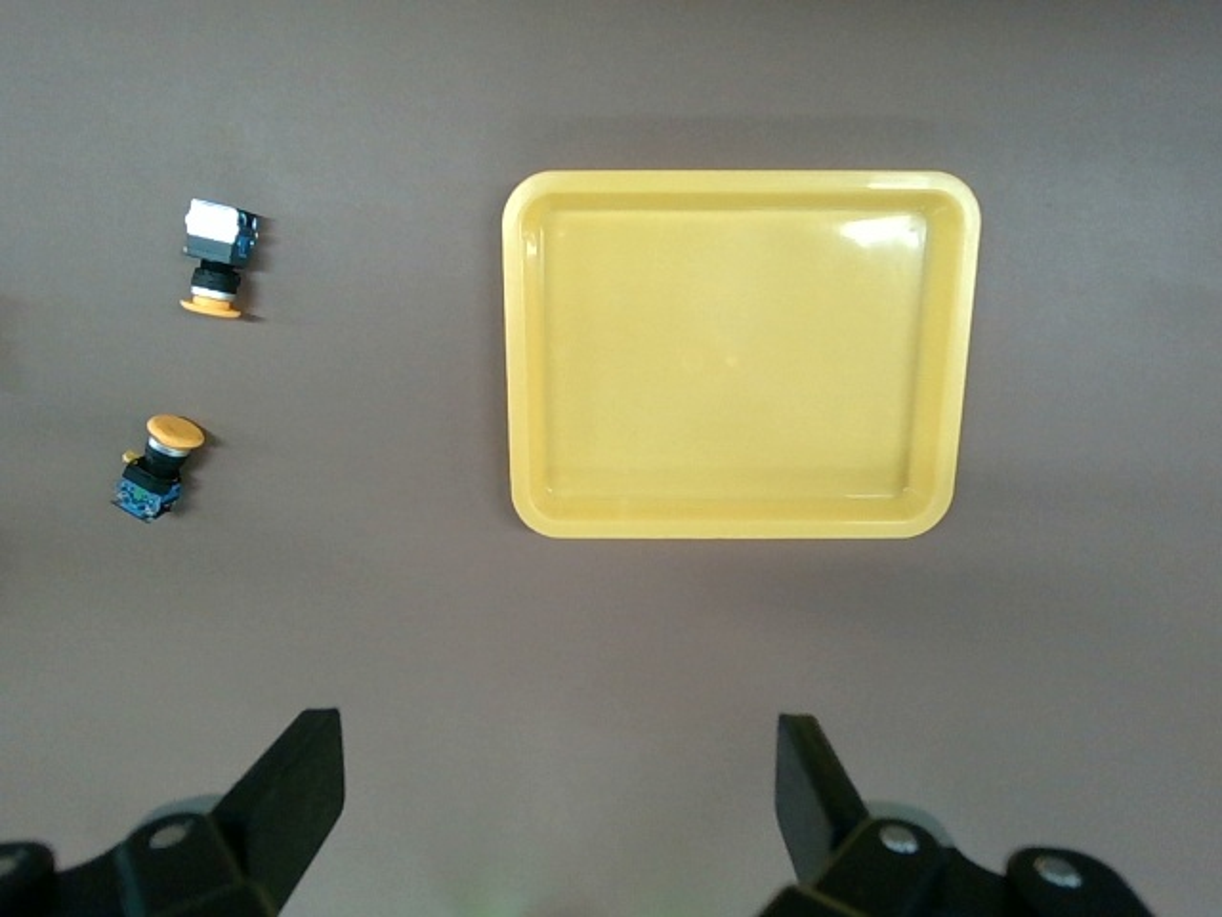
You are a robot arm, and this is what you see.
Question: Not the length, the width: how wide is the yellow tray at 747,190?
Answer: ~13.1 inches

Question: Work out how far the yellow tray at 747,190 is from the camera's viewpoint.
Answer: ~20.2 inches

